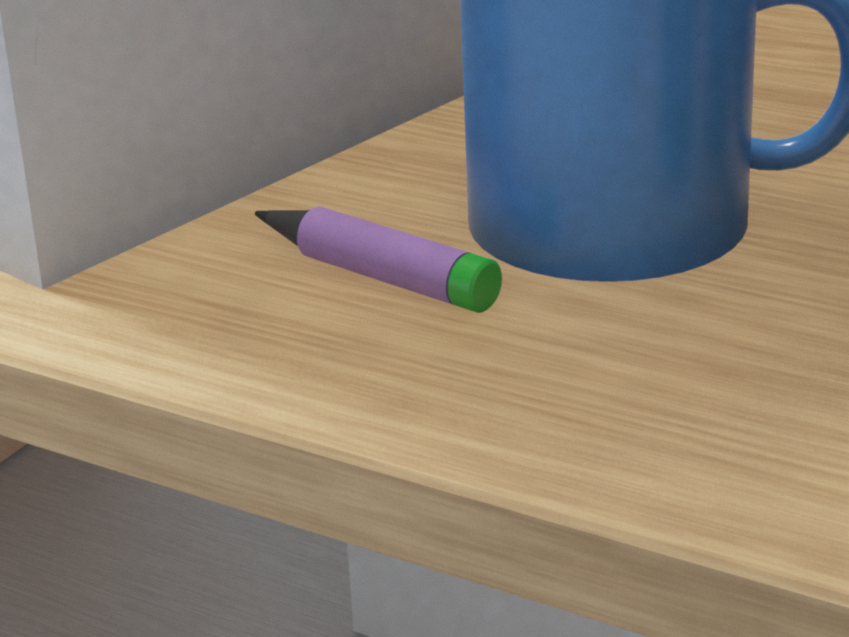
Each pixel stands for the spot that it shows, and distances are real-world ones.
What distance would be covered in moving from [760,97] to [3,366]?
310 mm

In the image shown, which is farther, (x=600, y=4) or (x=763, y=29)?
(x=763, y=29)

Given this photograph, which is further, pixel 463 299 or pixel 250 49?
pixel 250 49

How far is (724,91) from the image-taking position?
579mm

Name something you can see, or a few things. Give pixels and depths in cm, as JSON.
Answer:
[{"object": "marker", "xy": [390, 255], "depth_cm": 58.7}]

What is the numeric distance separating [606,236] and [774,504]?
131 millimetres

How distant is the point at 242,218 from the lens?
64.7 centimetres

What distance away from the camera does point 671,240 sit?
591 mm

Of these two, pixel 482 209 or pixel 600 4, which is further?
pixel 482 209

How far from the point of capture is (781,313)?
57.1 centimetres

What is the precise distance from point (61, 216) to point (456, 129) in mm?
167

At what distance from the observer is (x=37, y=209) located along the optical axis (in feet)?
1.952

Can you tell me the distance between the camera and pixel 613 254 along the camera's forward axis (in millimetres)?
590

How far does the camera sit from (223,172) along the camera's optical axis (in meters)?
0.651

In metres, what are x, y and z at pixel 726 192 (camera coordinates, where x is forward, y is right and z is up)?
(0.597, 0.094, 0.039)

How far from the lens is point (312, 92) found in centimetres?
67.3

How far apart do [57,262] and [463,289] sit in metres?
0.133

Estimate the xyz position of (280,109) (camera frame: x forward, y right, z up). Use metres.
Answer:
(0.663, -0.050, 0.072)
